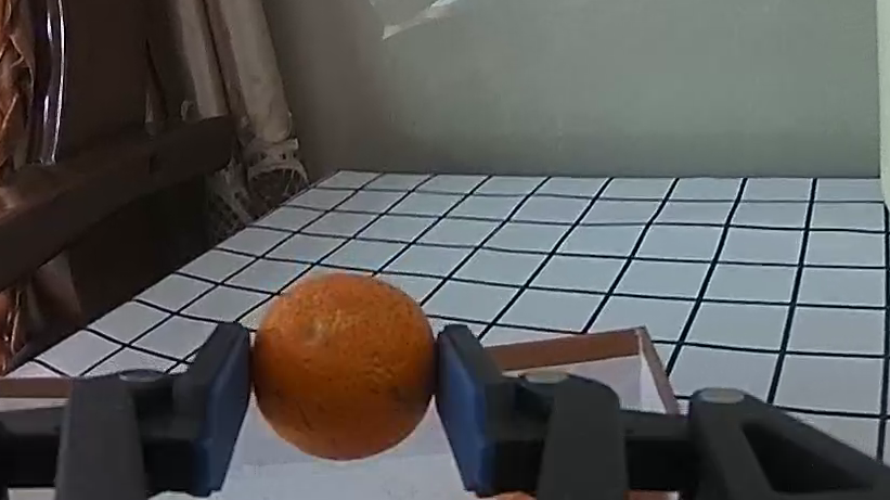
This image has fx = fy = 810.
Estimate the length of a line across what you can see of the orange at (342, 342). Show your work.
Actual size ≈ 3.4 cm
Opposite edges: (342, 271), (342, 461)
Apparent size = 461 − 271 = 190 px
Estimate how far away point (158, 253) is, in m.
0.64
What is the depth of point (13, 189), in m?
0.55
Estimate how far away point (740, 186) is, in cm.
46.1
